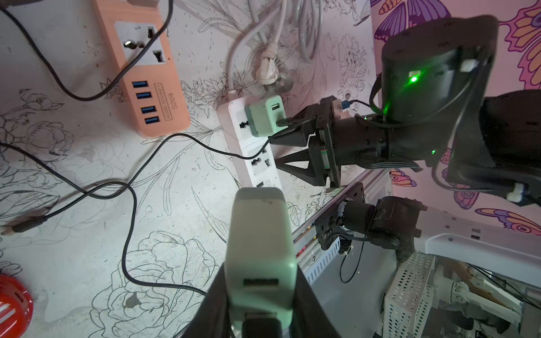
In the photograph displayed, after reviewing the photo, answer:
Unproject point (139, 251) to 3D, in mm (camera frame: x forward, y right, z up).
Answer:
(209, -134, -89)

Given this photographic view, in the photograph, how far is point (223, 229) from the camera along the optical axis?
269 mm

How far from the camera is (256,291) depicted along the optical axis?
66mm

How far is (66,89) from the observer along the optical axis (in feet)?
0.527

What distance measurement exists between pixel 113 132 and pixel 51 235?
0.326 feet

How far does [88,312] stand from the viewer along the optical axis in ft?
0.609

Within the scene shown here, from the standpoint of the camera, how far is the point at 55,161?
16.6 centimetres

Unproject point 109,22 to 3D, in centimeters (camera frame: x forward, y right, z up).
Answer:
(16.0, -12.8, 11.4)

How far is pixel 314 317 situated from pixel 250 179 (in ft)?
0.689

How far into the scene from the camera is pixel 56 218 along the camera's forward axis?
0.169 m

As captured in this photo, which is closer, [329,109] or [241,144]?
[329,109]

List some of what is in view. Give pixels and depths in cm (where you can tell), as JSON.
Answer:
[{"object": "electric shaver", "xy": [259, 234], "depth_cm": 7.1}, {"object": "loose plug", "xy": [13, 230]}, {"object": "green adapter", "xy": [264, 119], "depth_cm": 24.1}, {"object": "white power strip", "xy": [257, 164], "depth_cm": 26.9}]

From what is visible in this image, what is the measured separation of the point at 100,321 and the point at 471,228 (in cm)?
49.4

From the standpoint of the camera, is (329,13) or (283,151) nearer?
(283,151)

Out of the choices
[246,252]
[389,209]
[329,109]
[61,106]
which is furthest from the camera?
[389,209]

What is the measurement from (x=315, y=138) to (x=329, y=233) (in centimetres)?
25.4

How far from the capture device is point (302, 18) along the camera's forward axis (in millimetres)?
307

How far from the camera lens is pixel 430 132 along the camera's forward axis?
177 millimetres
